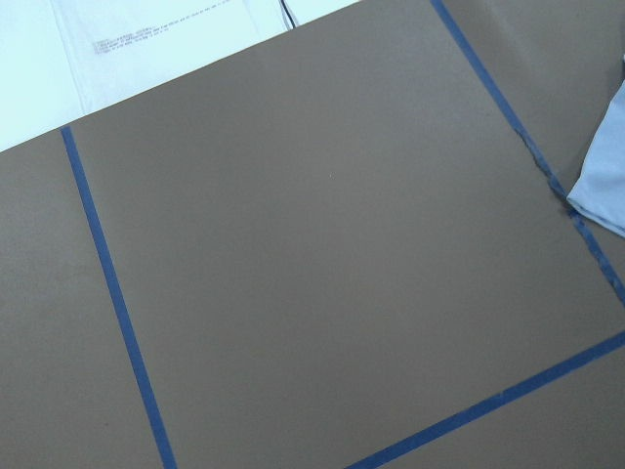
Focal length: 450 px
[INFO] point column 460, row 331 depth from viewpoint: 39.4 centimeters
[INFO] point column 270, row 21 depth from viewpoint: 63.1 centimeters
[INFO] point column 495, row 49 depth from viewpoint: 48.1 centimeters
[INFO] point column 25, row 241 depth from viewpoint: 43.2 centimeters
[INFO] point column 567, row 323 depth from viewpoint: 39.3 centimeters
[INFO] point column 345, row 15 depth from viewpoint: 50.0 centimeters
